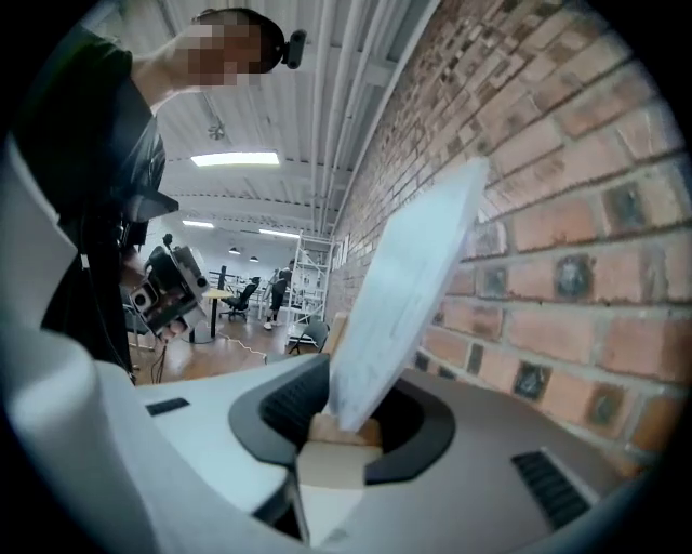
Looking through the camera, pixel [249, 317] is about 3.73m away.
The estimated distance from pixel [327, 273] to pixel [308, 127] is 2.13m.
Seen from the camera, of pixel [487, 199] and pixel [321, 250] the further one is pixel [321, 250].
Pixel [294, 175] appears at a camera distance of 2.25m.
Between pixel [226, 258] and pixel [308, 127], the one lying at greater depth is pixel [226, 258].
